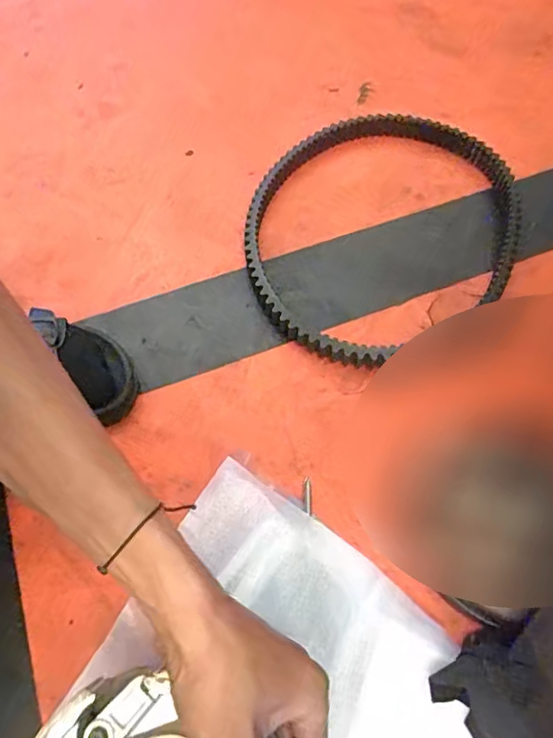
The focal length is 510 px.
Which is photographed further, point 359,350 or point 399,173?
point 399,173

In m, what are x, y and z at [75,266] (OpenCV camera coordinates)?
(-0.223, -0.114, 0.561)

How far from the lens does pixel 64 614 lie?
0.393m

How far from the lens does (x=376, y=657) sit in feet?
1.175

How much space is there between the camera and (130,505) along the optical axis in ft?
0.819

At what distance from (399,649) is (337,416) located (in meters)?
0.190

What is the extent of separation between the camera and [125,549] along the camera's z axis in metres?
0.249

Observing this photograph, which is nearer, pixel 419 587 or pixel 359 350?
pixel 419 587

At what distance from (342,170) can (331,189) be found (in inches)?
1.05

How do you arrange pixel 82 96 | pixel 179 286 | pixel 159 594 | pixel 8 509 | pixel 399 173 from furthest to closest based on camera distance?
pixel 82 96 → pixel 399 173 → pixel 179 286 → pixel 8 509 → pixel 159 594

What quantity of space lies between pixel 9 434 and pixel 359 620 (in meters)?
0.269

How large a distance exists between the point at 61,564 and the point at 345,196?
0.492m

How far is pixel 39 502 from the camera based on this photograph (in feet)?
0.841

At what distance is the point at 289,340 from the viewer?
490mm

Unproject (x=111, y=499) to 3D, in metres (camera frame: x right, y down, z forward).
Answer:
(-0.081, 0.064, 0.250)

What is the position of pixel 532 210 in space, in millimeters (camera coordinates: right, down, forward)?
(275, -170, 541)

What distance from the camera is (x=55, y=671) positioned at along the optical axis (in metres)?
0.377

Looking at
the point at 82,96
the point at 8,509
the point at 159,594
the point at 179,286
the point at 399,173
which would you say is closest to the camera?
the point at 159,594

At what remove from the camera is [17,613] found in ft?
1.302

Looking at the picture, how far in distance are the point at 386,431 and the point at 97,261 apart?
35.9 cm

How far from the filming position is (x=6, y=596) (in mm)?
400

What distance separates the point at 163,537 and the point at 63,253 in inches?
16.87

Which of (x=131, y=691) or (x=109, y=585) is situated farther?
(x=109, y=585)
